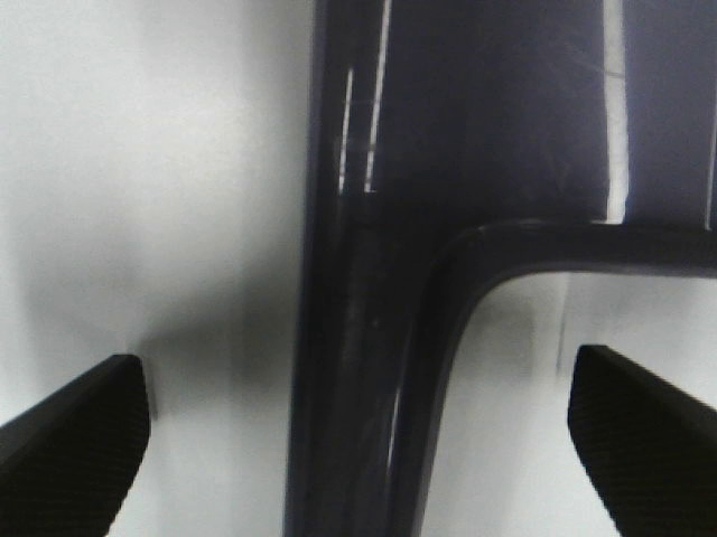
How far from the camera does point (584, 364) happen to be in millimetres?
115

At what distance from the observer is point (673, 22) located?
4.62 inches

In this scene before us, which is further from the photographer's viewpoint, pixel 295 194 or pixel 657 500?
pixel 295 194

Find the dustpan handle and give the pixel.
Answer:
(359, 337)

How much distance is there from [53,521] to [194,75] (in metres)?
0.09

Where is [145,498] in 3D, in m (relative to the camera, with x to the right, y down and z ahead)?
(-0.055, 0.066, 0.145)

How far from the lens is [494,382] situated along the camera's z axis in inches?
5.74

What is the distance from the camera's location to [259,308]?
0.432ft

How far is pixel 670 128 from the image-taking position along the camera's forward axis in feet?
0.41

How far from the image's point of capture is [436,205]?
0.13 m

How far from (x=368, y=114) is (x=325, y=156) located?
0.042 feet

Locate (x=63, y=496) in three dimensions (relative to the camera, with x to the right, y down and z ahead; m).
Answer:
(-0.044, 0.037, 0.083)

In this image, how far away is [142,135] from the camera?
4.70 inches

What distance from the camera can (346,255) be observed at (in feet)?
0.42

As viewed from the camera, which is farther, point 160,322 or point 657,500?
point 160,322

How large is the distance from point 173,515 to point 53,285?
0.07 meters
